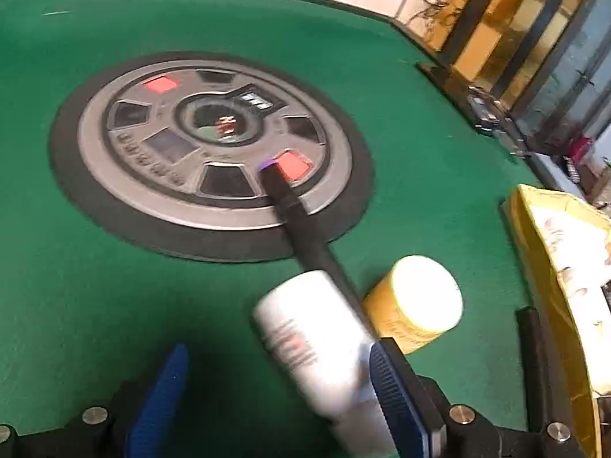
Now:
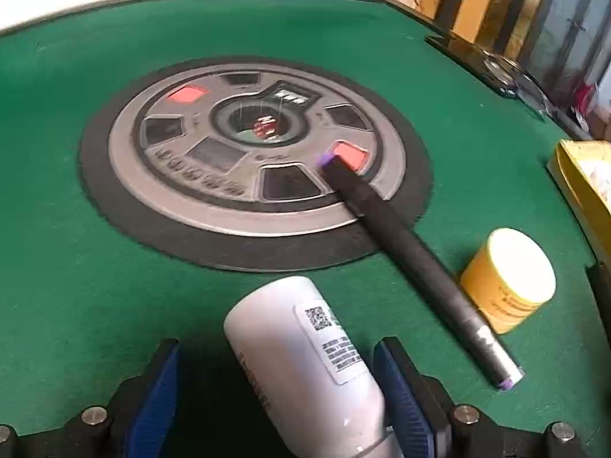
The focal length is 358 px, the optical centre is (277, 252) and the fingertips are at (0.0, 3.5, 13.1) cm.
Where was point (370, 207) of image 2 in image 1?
[293, 215]
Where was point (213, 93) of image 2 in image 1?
[185, 87]
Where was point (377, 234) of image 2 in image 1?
[294, 241]
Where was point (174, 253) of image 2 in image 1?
[110, 227]
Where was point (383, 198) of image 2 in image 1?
[307, 210]
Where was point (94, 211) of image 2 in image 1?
[53, 179]
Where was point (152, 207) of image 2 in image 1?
[102, 183]
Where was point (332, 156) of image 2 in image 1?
[271, 163]
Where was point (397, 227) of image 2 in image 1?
[312, 238]
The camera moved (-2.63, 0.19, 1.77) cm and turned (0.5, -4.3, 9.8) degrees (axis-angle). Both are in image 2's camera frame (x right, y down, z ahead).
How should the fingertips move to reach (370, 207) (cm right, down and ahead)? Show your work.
Match in image 1: (293, 215)
Lens distortion: small
Corrected for the turn = (293, 215) rotated by (-0.5, 4.3, -9.8) degrees = (314, 213)
Shift in x = 314 − 370 = -56 px
Pixels from centre = 314 − 277 = 37 px
Depth = (focal length × move right − pixels from centre × move ahead) / shift = (358 × (-2.63) − 37 × 1.77) / (-56) = (-941.54 − 65.49) / (-56) = -1007.03 / (-56) = 18.0 cm
Right of the camera ≈ 4.8 cm
Down from the camera ≈ -2.4 cm
From the fingertips = (right, down, depth) − fingertips = (4.8, -2.4, 18.0) − (0.0, 3.5, 13.1) = (4.8, -5.9, 4.9) cm
Would closing now pinch that exact spot? no
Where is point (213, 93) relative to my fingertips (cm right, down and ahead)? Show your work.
Match in image 1: (185, 87)
Lens distortion: too large to triangulate
Estimated depth ≈ 23.8 cm
Right of the camera ≈ -4.6 cm
Down from the camera ≈ -11.5 cm
From the fingertips = (right, down, depth) − fingertips = (-4.6, -11.5, 23.8) − (0.0, 3.5, 13.1) = (-4.6, -15.0, 10.7) cm
Would closing now pinch that exact spot? no
